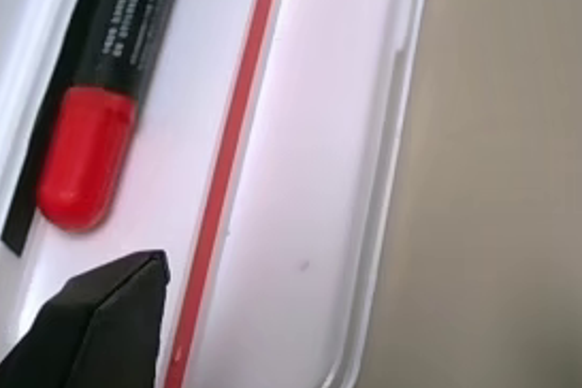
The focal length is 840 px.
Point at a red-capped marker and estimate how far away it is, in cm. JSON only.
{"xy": [99, 107], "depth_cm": 20.1}
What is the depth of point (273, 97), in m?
0.211
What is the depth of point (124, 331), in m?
0.104
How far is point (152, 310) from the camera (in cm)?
11.4
